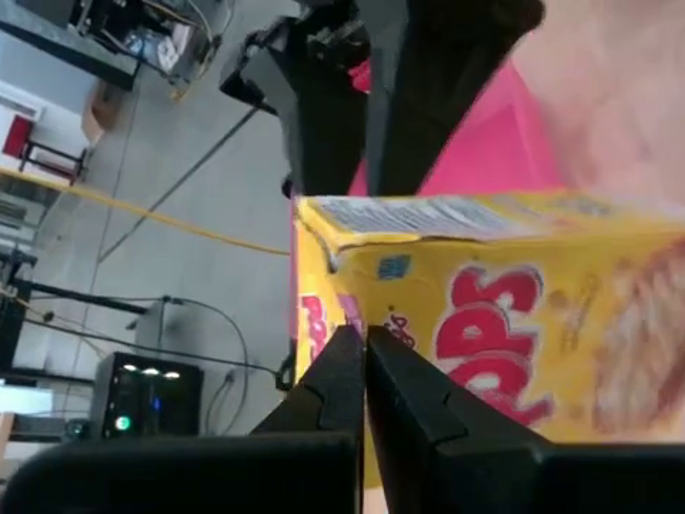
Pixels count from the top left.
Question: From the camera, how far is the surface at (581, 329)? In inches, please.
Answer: ~5.1 in.

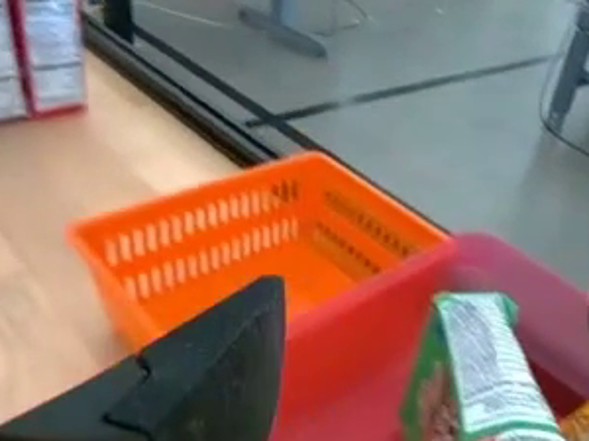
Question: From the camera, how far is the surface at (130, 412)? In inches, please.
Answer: ~2.5 in.

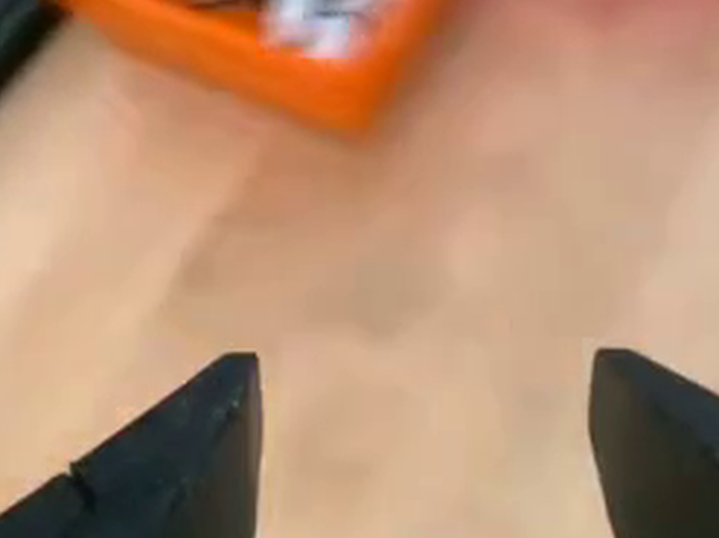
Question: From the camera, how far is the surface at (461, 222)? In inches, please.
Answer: ~12.2 in.

